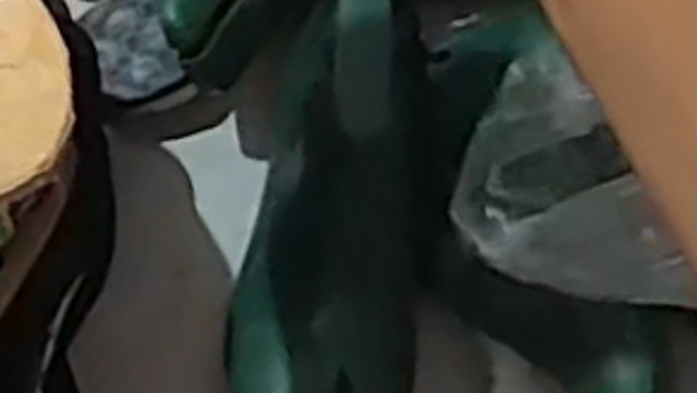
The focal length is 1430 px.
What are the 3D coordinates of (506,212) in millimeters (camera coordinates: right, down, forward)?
(62, 6, 572)

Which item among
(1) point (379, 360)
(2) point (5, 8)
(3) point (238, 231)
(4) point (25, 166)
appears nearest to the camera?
(4) point (25, 166)

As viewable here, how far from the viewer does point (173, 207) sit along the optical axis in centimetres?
63.1

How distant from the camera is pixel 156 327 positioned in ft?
2.01

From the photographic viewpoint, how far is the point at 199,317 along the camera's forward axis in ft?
2.02

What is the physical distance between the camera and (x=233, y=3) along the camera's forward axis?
1.972 feet

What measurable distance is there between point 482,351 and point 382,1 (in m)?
0.16

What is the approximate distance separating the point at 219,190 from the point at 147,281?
55 millimetres

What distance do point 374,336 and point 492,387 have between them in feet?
0.26

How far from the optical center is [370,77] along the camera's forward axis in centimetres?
57.2

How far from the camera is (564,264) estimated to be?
0.56 m

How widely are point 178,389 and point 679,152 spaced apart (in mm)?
287

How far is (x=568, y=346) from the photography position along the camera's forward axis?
1.975 ft

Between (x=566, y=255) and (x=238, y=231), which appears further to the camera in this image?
(x=238, y=231)

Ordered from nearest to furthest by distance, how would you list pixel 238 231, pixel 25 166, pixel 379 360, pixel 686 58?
pixel 686 58 < pixel 25 166 < pixel 379 360 < pixel 238 231

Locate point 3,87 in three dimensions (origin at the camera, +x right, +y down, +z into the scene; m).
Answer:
(-0.120, -0.038, 0.489)

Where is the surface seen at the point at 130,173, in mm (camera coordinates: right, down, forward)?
(-97, -10, 630)

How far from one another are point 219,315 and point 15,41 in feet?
0.56

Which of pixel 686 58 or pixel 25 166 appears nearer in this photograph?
pixel 686 58

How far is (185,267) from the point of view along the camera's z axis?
0.62 metres

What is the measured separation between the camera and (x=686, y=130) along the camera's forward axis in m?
0.38

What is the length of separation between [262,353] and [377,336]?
4.7 centimetres

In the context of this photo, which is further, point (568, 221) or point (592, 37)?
point (568, 221)
